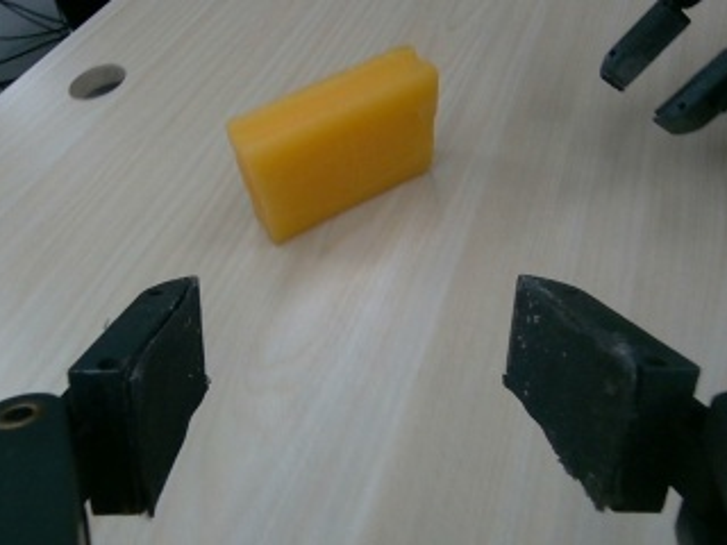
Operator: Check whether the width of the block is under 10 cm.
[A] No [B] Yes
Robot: [B]
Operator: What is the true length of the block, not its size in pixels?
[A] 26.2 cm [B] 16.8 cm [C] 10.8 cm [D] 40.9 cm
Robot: [C]
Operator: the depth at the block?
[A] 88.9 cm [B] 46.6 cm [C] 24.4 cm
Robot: [C]
